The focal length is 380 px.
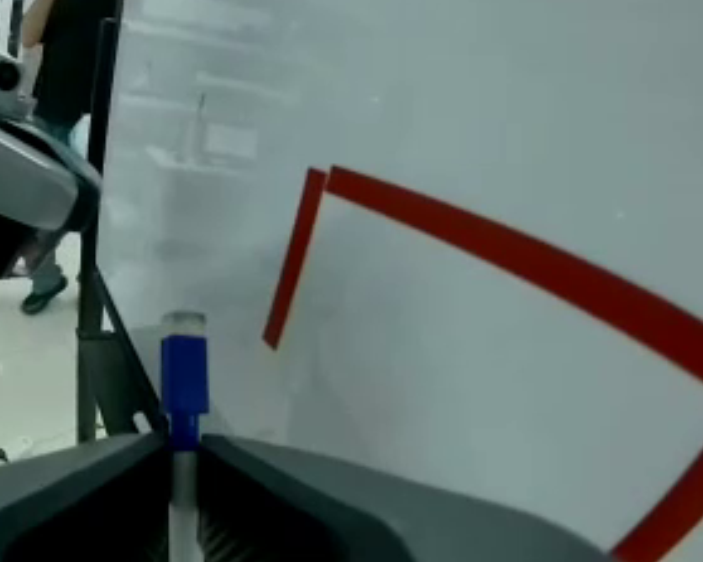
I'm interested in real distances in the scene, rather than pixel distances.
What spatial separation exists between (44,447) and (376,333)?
1.224m

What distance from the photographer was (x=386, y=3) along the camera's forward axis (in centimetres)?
11.3

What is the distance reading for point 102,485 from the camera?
66mm

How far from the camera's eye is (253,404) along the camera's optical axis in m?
0.182

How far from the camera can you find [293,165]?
15.2 centimetres

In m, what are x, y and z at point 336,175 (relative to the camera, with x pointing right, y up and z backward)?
(-0.004, 0.038, -0.137)

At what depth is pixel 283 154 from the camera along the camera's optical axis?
0.155m

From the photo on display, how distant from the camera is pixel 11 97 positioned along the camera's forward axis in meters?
0.136

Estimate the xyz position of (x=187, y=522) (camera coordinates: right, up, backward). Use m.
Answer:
(-0.043, -0.076, -0.100)

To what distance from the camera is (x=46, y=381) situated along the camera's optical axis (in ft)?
3.330

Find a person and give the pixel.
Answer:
(76, 6)

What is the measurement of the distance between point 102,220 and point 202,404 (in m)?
0.378

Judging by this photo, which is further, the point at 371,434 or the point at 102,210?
the point at 102,210

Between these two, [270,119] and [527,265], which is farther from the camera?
[270,119]

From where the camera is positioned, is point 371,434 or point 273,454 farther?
point 371,434

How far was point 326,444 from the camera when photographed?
0.149 m

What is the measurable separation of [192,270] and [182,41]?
159 mm
